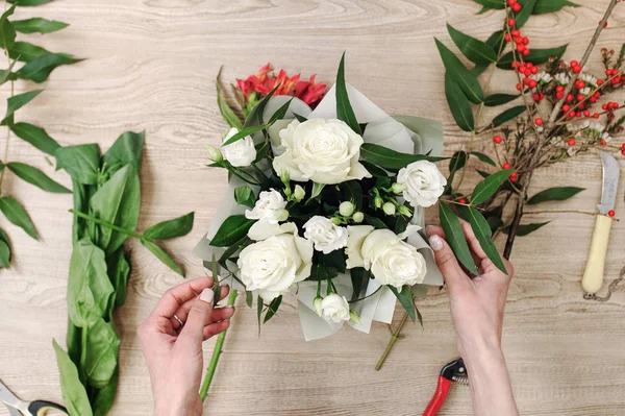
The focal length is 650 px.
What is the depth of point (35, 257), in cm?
95.5
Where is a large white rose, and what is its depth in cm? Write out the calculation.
Pixel: (321, 152)
Edges: (281, 144), (359, 156)
Size in pixels = √((359 - 281)² + (156 - 144)²) = 79 px
True size ≈ 7.8 cm
Depth = focal length × true size / size in pixels = 650 × 7.8 / 79 = 64.2 cm
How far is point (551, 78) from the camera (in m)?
0.896
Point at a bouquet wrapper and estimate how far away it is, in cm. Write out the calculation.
Pixel: (376, 135)
Edges: (311, 339), (370, 101)
Size in pixels = √((370 - 311)² + (339 - 101)²) = 245 px
True size ≈ 27.8 cm
Depth = focal length × true size / size in pixels = 650 × 27.8 / 245 = 73.8 cm
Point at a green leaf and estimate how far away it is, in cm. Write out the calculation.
Pixel: (88, 285)
Edges: (86, 326), (88, 238)
Size in pixels = √((88 - 86)² + (326 - 238)²) = 88 px
True size ≈ 12.4 cm
Depth = focal length × true size / size in pixels = 650 × 12.4 / 88 = 91.6 cm
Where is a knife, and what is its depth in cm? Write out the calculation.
Pixel: (601, 227)
Edges: (590, 296), (613, 156)
Size in pixels = √((613 - 590)² + (296 - 156)²) = 142 px
True size ≈ 20.3 cm
Depth = focal length × true size / size in pixels = 650 × 20.3 / 142 = 92.9 cm
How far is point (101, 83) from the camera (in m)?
0.947
